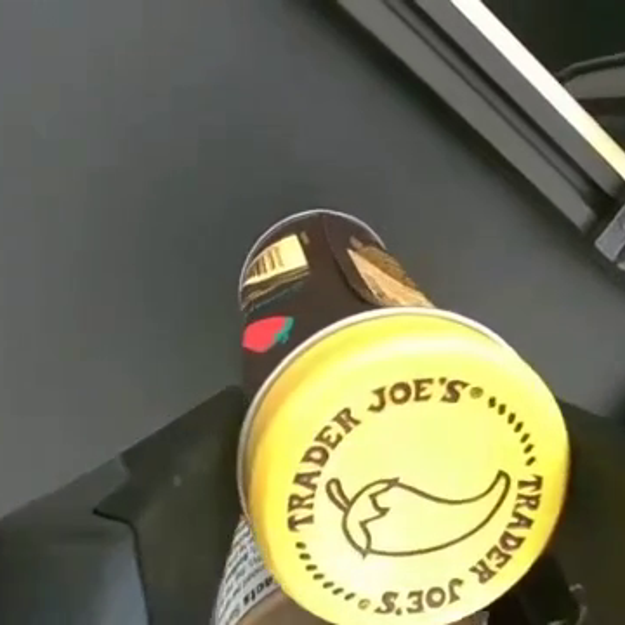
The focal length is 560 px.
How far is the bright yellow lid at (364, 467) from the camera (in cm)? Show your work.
True span ≈ 4.9 cm
Edges: (243, 470), (568, 463)
Span in the image = √((568 - 243)² + (470 - 463)²) = 325 px
Depth = focal length · true span / span in the image = 560 · 4.9 / 325 = 8.4 cm
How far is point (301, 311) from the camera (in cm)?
10.4
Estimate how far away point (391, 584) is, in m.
0.089
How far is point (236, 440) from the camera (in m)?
0.089
